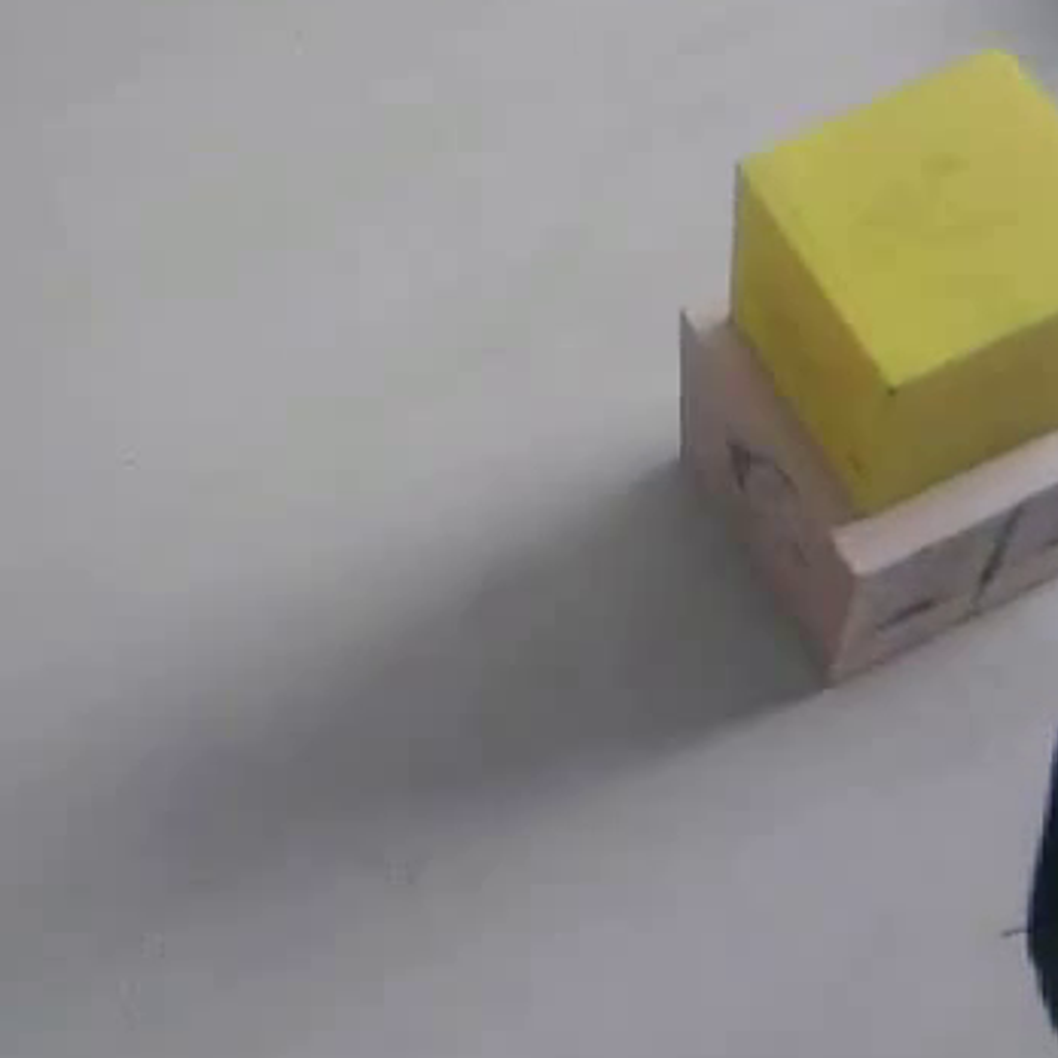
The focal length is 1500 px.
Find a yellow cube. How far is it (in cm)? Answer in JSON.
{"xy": [952, 278], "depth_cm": 28.3}
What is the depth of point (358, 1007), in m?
0.367
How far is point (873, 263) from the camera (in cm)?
28.7
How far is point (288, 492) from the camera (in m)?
0.436
